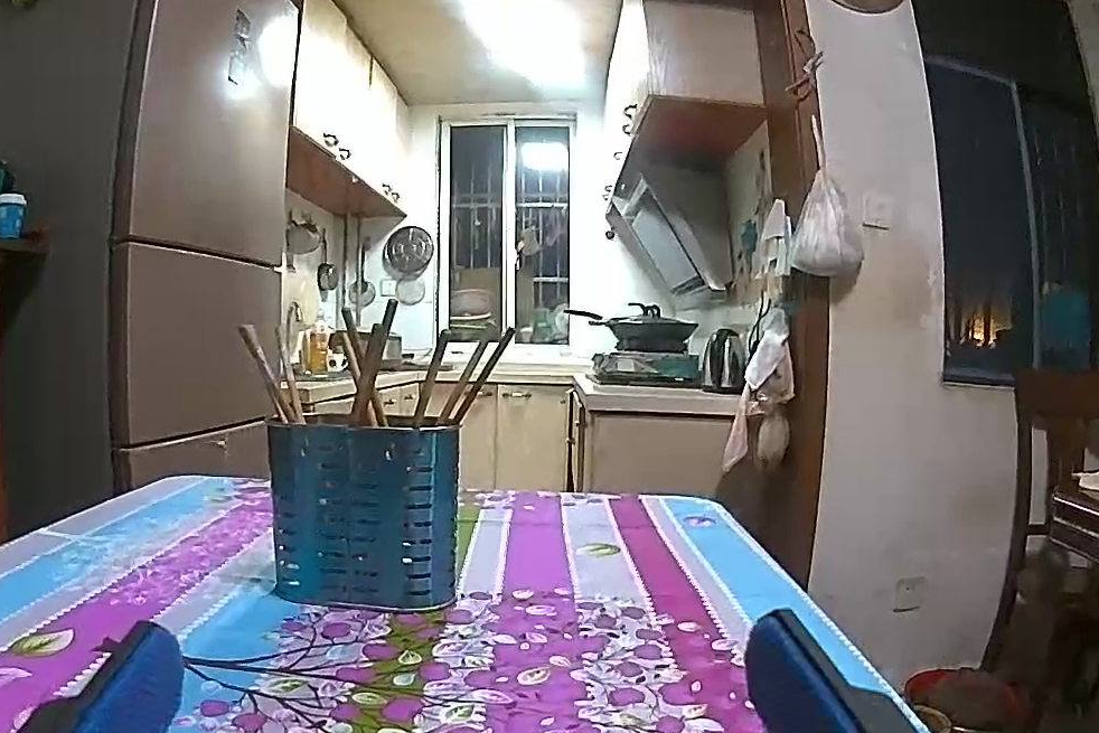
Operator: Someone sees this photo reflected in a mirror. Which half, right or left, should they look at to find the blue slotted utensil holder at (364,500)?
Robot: Right.
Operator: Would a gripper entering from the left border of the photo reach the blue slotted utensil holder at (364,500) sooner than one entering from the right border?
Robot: Yes.
